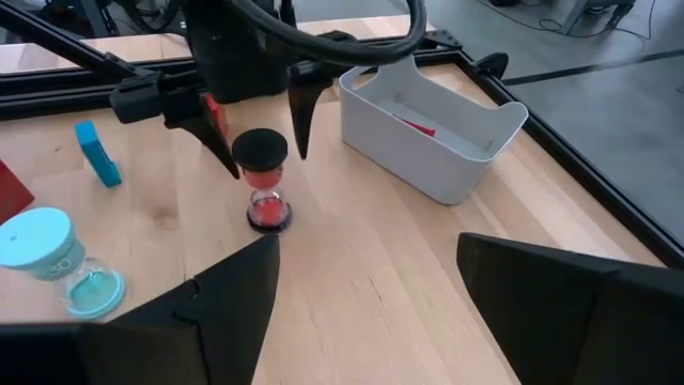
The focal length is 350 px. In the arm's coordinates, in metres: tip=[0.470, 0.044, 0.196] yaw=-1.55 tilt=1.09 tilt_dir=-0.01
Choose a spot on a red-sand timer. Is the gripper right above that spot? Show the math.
Red-sand timer: at (260, 145)
Going straight down, the gripper lands: below the image
Gap right in the image ≈ -0.072 m
Gap up in the image ≈ 0.163 m
Image right, in the arm's axes = (cos(yaw), sin(yaw)) = (cos(-1.55), sin(-1.55)) = (0.021, -1.000)
Image up, in the arm's axes = (-sin(yaw), cos(yaw)) = (1.000, 0.021)
Move = gap right · image right + gap up · image up = -0.072 · (0.021, -1.000) + 0.163 · (1.000, 0.021) = (0.161, 0.075) m
Target = tip + move = (0.470, 0.044) + (0.161, 0.075) = (0.631, 0.119) m
Distance to move = √(0.161² + 0.075²) = 0.178 m
Lined up (within 0.02 m)? 0.178 ≥ 0.02, so no
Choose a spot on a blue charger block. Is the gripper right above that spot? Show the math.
Blue charger block: at (103, 165)
Going straight down, the gripper lands: below the image
Gap right in the image ≈ -0.241 m
Gap up in the image ≈ 0.193 m
Image right, in the arm's axes = (cos(yaw), sin(yaw)) = (cos(-1.55), sin(-1.55)) = (0.021, -1.000)
Image up, in the arm's axes = (-sin(yaw), cos(yaw)) = (1.000, 0.021)
Move = gap right · image right + gap up · image up = -0.241 · (0.021, -1.000) + 0.193 · (1.000, 0.021) = (0.188, 0.245) m
Target = tip + move = (0.470, 0.044) + (0.188, 0.245) = (0.658, 0.289) m
Distance to move = √(0.188² + 0.245²) = 0.309 m
Lined up (within 0.02 m)? 0.309 ≥ 0.02, so no
